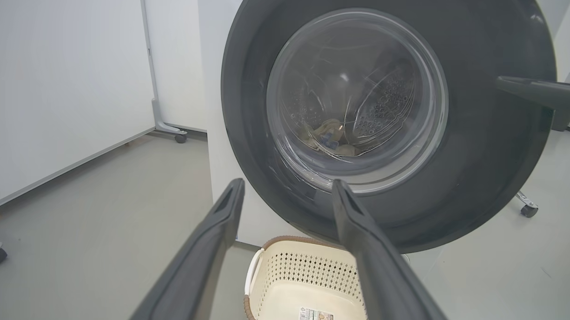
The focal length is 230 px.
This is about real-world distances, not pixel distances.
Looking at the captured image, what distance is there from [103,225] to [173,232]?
24.4cm

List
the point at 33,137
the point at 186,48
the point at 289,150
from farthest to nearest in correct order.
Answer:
the point at 186,48
the point at 33,137
the point at 289,150

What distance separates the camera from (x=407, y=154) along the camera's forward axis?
44.1cm

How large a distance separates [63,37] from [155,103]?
1.871 feet

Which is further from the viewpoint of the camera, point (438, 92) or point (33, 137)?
point (33, 137)

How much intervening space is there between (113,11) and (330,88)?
1.054 metres

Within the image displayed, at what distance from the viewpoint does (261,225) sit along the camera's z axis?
2.075 ft

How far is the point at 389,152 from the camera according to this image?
465mm

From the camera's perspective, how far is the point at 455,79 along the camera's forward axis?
35.0 cm

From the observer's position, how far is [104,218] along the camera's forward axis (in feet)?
2.576

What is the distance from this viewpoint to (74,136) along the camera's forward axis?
91.2 centimetres

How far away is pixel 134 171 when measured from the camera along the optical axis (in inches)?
42.00

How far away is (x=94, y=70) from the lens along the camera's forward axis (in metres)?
0.909

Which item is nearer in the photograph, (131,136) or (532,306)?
(532,306)

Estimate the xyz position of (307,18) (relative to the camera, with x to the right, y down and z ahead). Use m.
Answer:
(0.038, -0.245, 0.378)

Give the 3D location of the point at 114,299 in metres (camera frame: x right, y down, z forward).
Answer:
(-0.415, 0.341, 0.542)

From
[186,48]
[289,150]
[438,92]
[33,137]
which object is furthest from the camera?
[186,48]

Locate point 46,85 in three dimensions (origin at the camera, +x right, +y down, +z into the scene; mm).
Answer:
(-849, -266, 758)

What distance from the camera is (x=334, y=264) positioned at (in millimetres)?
568

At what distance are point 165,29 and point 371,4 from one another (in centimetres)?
112.8

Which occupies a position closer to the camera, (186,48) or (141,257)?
(141,257)

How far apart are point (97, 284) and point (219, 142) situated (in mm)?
489

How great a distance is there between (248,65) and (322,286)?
1.834ft
